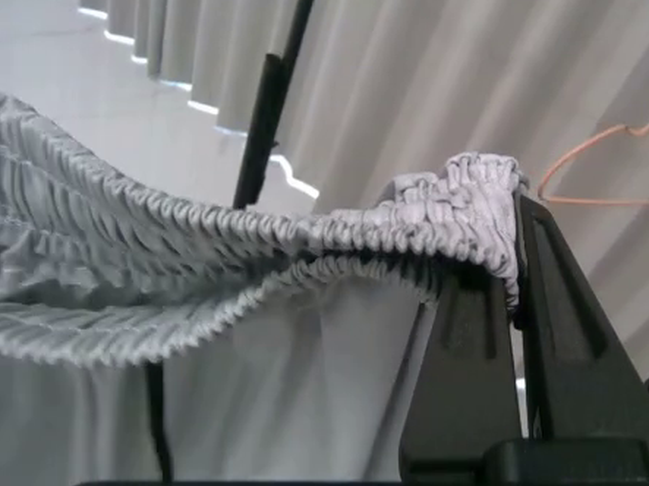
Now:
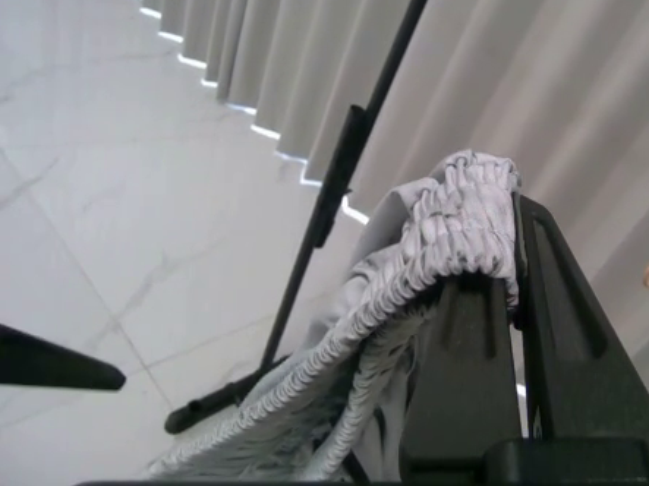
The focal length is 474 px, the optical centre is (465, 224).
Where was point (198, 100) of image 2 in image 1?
[128, 76]
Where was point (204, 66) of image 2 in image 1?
[132, 42]
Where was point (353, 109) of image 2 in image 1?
[269, 57]
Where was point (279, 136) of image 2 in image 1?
[217, 111]
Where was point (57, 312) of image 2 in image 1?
out of view
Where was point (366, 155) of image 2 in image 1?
[308, 123]
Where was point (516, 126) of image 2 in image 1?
[450, 81]
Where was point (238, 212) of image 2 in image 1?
[178, 187]
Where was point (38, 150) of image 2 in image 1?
out of view
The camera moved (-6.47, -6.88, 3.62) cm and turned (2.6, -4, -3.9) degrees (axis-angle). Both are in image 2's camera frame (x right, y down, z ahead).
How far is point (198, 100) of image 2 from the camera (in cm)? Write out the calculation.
Same point in image 1: (128, 76)
Lens distortion: small
Corrected for the turn = (128, 76) rotated by (-2.6, 4, 3.9) degrees = (189, 85)
Parallax in y = 85 - 100 = -15 px
Pixels from centre = 85 - 224 = -139 px
Depth = (focal length * move down - pixels from centre * move ahead) / parallax = (474 * (-6.88) - (-139) * 3.62) / (-15) = (-3261.12 - (-503.18)) / (-15) = -2757.94 / (-15) = 183.9 cm
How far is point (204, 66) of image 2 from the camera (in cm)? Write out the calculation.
Same point in image 1: (132, 42)
Lens distortion: too large to triangulate
Depth ~ 201.0 cm
